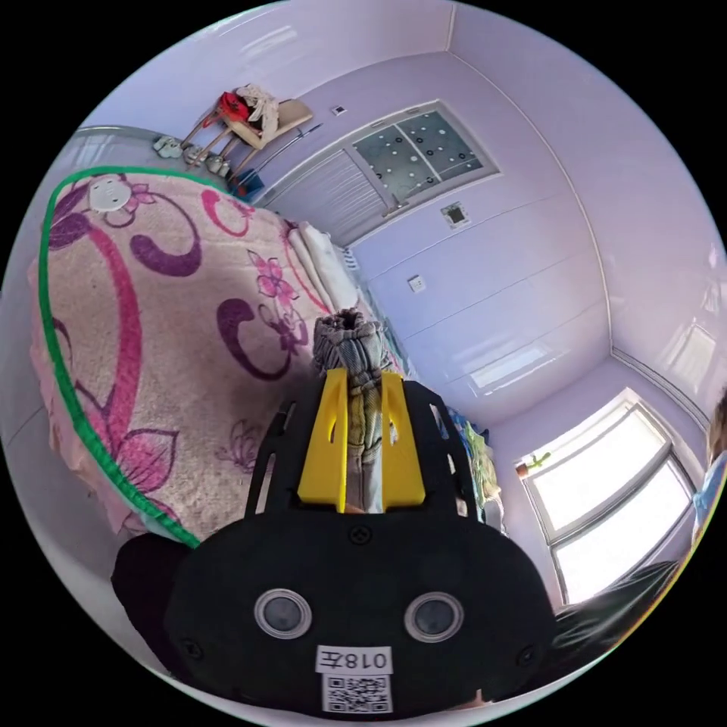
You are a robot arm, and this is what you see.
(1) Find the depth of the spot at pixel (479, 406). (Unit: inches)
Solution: The spot at pixel (479, 406) lies at roughly 78.0 in from the camera.
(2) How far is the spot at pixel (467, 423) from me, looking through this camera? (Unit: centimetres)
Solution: The distance between the lens and the spot at pixel (467, 423) is 177.1 cm.
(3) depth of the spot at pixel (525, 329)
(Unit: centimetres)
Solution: Seen from the camera, the spot at pixel (525, 329) lies at a depth of 160.8 cm.
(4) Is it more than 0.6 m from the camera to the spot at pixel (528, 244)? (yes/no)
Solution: yes
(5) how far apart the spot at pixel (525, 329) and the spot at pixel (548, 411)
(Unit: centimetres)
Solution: A string stretched from the spot at pixel (525, 329) to the spot at pixel (548, 411) would measure 94.1 cm.
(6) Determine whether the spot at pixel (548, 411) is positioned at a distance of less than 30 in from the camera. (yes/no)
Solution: no
